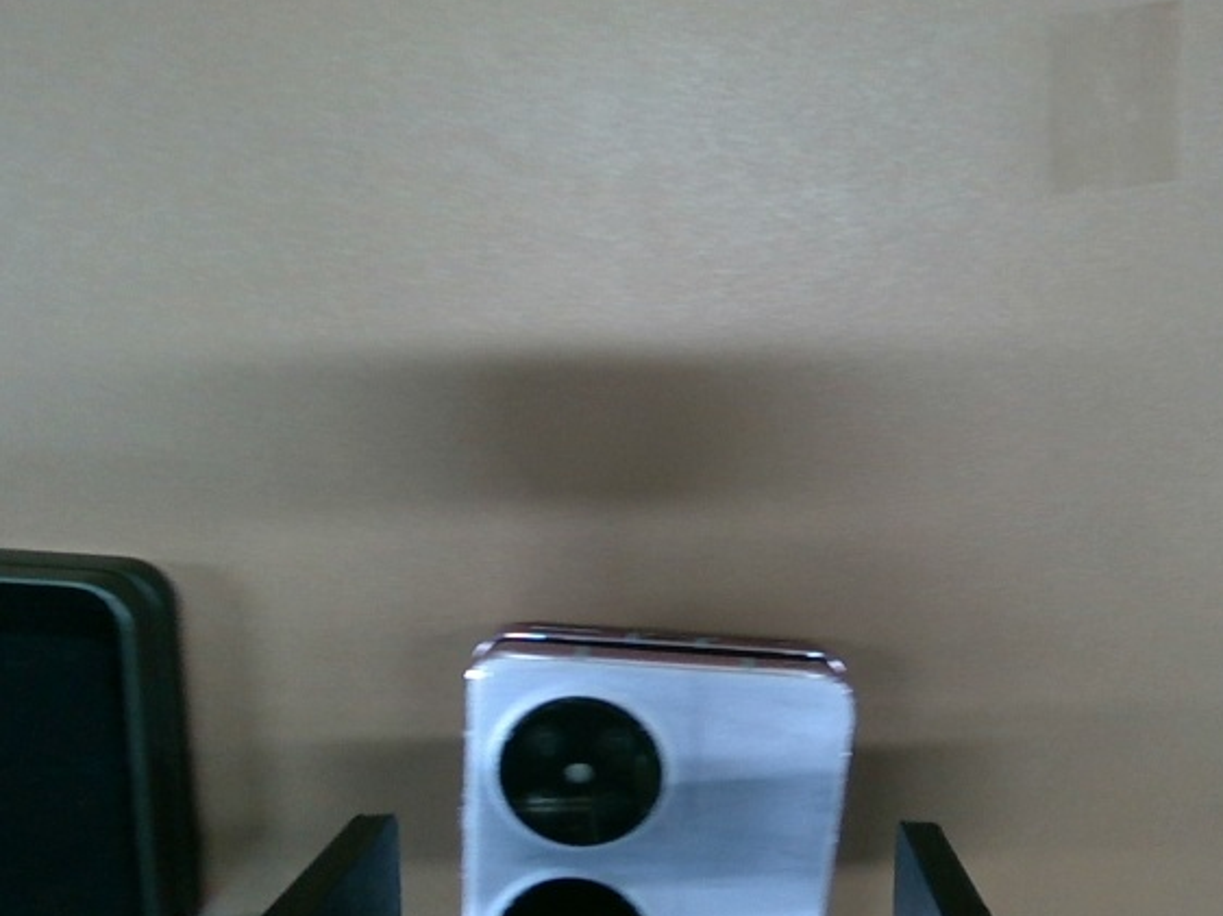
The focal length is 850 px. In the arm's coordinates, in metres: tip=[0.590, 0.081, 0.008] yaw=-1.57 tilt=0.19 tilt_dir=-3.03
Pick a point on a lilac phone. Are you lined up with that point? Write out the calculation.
Lilac phone: at (653, 849)
Where the gripper would land: (650, 832)
Error right in the image ~ 0.000 m
Error up in the image ~ -0.004 m
Image right, in the arm's axes = (cos(yaw), sin(yaw)) = (cos(-1.57), sin(-1.57)) = (0.001, -1.000)
Image up, in the arm's axes = (-sin(yaw), cos(yaw)) = (1.000, 0.001)
Move = error right * image right + error up * image up = 0.000 * (0.001, -1.000) + (-0.004) * (1.000, 0.001) = (-0.004, 0.000) m
Goal = tip + move = (0.590, 0.081) + (-0.004, 0.000) = (0.586, 0.081) m
Length of the move = sqrt((-0.004)**2 + 0.000**2) = 0.004 m
Lined up (within 0.02 m)? 0.004 < 0.02, so yes
